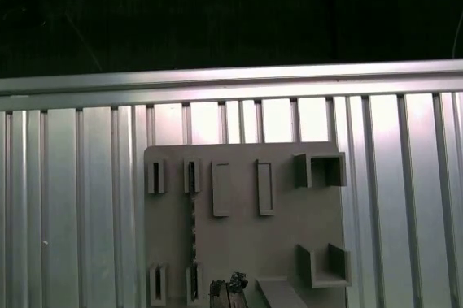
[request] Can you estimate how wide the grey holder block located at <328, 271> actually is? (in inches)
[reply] ~2.1 inches
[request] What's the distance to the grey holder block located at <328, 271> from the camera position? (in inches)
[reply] ~12.7 inches
